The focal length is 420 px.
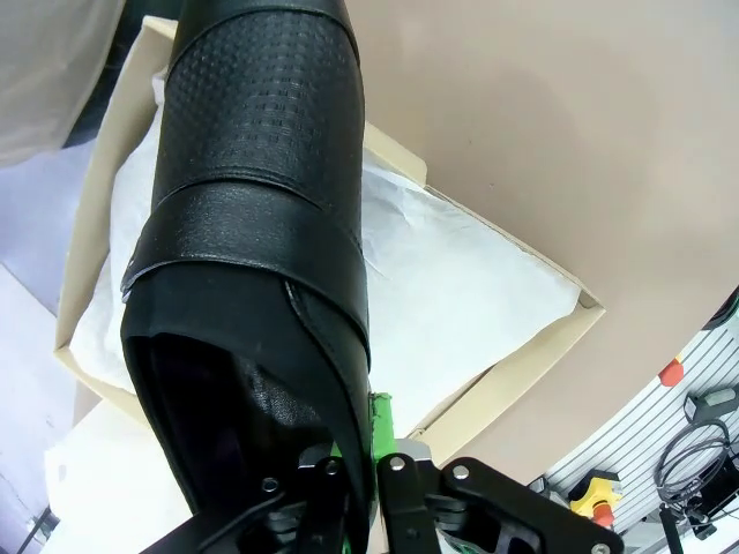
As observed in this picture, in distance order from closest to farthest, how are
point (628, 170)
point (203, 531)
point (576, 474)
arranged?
point (203, 531), point (628, 170), point (576, 474)

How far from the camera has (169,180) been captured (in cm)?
10.1

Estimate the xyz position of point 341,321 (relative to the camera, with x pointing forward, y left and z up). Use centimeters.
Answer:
(9.9, 0.6, -0.7)

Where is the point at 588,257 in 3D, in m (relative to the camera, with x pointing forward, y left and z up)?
(0.352, -0.203, 0.030)

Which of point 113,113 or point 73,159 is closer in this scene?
point 113,113

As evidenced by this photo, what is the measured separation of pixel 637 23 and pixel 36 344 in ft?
8.88

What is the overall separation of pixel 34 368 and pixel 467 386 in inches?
104.04

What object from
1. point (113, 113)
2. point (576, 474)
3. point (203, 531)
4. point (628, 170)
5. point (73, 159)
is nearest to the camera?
point (203, 531)

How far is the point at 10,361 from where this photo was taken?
1.95m

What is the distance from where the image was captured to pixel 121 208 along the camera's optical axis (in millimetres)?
282

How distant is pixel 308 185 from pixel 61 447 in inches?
21.71

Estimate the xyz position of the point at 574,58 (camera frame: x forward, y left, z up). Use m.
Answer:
(0.279, -0.169, 0.191)

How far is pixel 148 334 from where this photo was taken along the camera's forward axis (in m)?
0.08

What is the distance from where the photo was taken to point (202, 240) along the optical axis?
0.09 metres

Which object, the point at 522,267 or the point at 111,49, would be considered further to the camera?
the point at 111,49

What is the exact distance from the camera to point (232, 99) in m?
0.10

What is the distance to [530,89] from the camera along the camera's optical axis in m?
0.30

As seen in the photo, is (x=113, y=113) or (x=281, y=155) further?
(x=113, y=113)

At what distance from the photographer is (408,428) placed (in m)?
0.43

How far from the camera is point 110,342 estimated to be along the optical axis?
336mm

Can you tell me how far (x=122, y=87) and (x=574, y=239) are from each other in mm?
378

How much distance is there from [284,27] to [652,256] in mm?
385

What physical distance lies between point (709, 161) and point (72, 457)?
2.619ft
